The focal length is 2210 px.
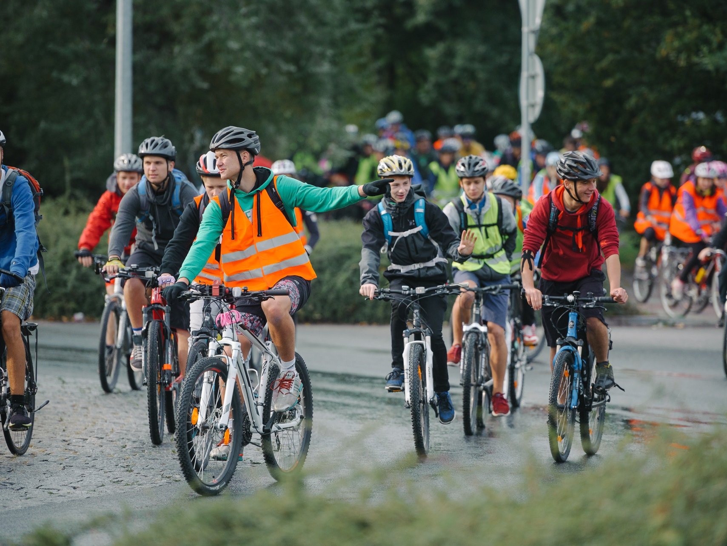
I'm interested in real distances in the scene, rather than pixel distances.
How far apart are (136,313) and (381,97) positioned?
187ft

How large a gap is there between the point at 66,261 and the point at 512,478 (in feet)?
72.1

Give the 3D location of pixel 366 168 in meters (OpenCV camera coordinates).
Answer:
(0.06, -2.08, 44.16)

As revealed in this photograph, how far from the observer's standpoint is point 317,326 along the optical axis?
97.4 feet

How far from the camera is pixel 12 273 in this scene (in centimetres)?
1320

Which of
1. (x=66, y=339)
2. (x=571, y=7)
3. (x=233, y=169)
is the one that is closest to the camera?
(x=233, y=169)

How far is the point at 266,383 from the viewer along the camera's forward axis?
12479 millimetres

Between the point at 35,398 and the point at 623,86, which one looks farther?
the point at 623,86

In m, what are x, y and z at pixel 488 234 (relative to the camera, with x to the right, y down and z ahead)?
(1.01, -0.32, 17.90)

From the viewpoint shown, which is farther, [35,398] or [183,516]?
[35,398]

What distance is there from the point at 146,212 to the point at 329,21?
25.6 m

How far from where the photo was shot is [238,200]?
12746 millimetres

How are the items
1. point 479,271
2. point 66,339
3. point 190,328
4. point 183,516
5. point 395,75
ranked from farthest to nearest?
1. point 395,75
2. point 66,339
3. point 479,271
4. point 190,328
5. point 183,516

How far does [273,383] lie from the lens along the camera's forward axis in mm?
12604

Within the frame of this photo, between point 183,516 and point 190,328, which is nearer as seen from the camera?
point 183,516

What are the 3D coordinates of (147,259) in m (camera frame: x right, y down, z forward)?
(-1.67, -0.11, 17.15)

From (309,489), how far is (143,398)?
7.92 meters

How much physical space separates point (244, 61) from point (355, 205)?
6355 millimetres

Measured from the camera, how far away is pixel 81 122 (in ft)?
131

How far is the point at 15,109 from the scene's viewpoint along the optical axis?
1611 inches

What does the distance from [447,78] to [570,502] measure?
63.4 metres

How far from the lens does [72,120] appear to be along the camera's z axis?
40058mm

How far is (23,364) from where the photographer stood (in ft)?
45.8
